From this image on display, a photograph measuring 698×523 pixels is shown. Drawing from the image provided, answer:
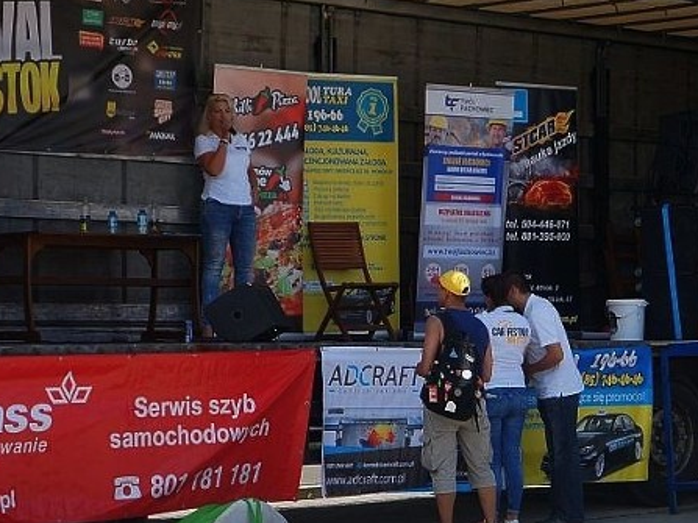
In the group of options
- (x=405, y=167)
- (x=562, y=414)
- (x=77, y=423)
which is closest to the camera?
(x=77, y=423)

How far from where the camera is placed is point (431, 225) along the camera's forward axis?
15.7 meters

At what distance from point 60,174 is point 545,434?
399 centimetres

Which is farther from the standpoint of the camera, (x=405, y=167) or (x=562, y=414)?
(x=405, y=167)

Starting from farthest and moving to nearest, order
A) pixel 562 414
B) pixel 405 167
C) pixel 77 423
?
pixel 405 167 > pixel 562 414 > pixel 77 423

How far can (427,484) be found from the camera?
12.6 m

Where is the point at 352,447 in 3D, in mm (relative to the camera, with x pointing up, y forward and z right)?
(-1209, 12203, 20)

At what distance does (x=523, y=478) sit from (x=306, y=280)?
283 centimetres

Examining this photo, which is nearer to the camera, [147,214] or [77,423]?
[77,423]

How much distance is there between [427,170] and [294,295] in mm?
1640

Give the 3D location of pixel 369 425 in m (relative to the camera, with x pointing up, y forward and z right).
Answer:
(-1.08, 12.31, 0.13)

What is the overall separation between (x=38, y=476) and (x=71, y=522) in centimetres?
35

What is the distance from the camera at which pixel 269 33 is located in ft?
48.9

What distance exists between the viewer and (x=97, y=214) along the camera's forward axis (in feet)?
45.3

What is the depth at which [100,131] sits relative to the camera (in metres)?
13.8

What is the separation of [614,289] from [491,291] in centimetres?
414

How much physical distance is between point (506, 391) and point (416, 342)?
73 cm

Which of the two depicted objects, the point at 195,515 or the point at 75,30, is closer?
the point at 195,515

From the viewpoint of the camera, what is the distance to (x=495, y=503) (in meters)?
12.1

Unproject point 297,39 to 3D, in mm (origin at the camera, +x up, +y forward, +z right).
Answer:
(1786, 15101, -415)

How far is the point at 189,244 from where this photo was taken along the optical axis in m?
13.6

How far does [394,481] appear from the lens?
12.4m

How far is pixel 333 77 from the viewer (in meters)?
15.2
